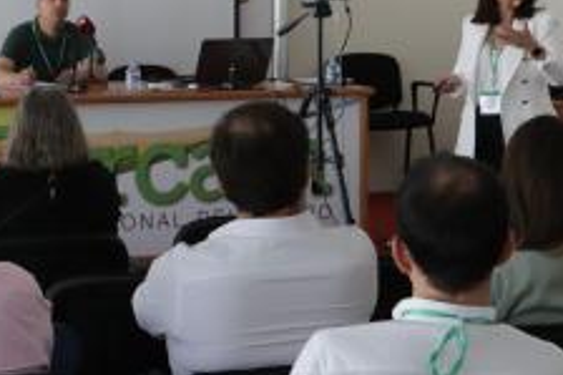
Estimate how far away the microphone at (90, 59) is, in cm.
627.0
